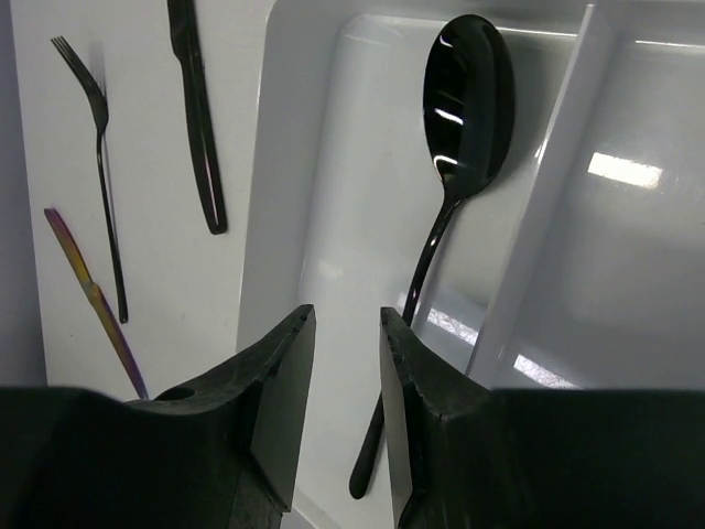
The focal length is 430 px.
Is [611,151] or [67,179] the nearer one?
[611,151]

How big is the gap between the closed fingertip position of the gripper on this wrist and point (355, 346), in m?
0.05

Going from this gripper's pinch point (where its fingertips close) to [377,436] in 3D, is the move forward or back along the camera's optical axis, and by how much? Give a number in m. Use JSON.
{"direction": "forward", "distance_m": 0.048}

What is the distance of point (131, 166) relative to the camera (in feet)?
0.99

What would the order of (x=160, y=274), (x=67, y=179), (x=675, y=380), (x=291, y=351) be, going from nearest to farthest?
(x=291, y=351), (x=675, y=380), (x=160, y=274), (x=67, y=179)

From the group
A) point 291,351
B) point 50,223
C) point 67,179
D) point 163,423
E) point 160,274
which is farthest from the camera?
point 50,223

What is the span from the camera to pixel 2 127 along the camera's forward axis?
445 millimetres

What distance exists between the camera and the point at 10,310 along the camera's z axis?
0.51 m

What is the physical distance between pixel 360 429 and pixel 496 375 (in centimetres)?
8.1

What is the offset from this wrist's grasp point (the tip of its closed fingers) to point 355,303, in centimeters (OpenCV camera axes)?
(0.3, 0.0, 4.5)

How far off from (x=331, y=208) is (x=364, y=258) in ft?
0.09

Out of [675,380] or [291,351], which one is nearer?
[291,351]

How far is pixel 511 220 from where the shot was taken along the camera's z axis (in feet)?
0.47

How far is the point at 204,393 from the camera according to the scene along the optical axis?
75mm

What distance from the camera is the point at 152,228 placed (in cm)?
30.0

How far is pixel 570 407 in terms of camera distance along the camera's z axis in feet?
0.11

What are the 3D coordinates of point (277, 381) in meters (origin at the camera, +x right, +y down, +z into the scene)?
(-0.017, 0.024, 0.086)

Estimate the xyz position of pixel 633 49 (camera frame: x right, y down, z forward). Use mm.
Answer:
(71, -55, 112)

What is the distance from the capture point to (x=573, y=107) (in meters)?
0.12

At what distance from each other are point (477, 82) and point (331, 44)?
0.07m

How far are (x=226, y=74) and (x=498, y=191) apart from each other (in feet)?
0.52

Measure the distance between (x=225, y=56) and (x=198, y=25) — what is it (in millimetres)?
28

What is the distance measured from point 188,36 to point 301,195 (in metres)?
0.12

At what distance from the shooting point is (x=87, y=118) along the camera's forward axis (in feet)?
1.10

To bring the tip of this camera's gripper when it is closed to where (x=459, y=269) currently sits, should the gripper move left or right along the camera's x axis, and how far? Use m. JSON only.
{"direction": "right", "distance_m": 0.042}

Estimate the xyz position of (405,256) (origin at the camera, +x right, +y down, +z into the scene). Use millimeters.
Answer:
(17, -2, 172)

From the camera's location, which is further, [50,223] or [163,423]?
[50,223]
